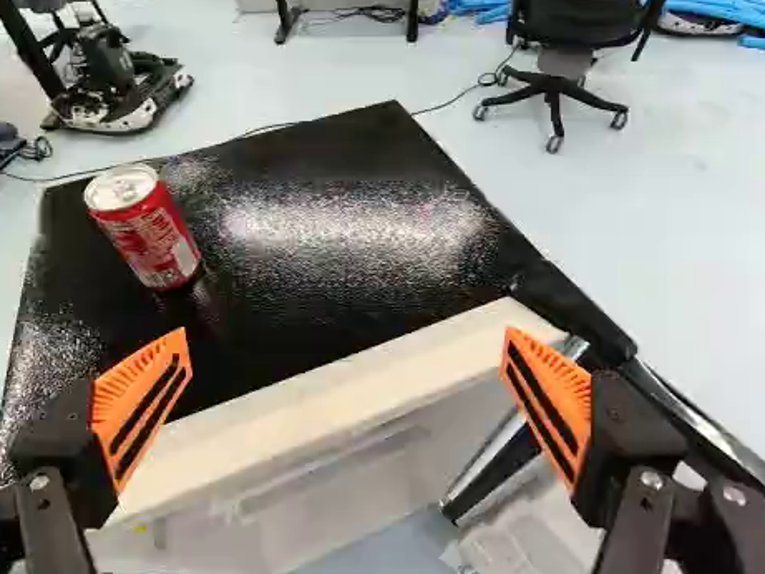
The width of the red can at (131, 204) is 0.06 m.
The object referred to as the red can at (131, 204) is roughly 0.11 m long.
